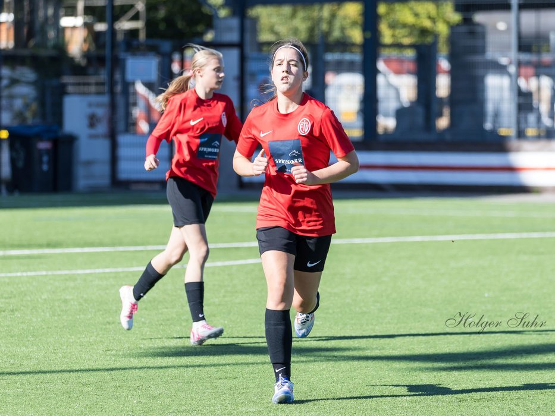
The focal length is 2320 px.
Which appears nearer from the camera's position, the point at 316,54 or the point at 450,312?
the point at 450,312

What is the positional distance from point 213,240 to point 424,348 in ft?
45.9

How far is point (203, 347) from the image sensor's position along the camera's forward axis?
15.2 meters

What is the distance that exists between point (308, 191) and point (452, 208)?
28315 mm

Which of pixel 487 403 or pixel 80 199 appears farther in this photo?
pixel 80 199

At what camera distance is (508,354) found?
15.0 m

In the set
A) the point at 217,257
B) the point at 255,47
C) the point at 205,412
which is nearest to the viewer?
the point at 205,412

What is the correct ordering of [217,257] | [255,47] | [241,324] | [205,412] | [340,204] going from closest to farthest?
[205,412], [241,324], [217,257], [340,204], [255,47]

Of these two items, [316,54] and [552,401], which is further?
[316,54]

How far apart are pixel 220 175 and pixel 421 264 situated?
84.8ft

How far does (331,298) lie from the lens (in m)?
20.0

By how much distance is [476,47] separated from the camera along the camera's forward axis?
5215cm

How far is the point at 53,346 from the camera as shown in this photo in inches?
593

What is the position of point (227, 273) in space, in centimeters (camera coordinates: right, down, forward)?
(-49, 64, 2289)

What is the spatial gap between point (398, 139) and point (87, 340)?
3515 centimetres

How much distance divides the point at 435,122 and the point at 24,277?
31.8m

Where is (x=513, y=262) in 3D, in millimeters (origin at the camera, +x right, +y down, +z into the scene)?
(2531, 590, 24820)

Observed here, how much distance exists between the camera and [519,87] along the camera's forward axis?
161 ft

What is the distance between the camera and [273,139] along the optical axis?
1252cm

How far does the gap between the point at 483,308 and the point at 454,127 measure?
111 feet

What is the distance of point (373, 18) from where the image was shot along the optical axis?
5108 cm

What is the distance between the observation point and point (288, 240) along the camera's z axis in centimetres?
1242

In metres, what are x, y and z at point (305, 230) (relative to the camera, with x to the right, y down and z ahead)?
(0.15, 0.12, 12.51)
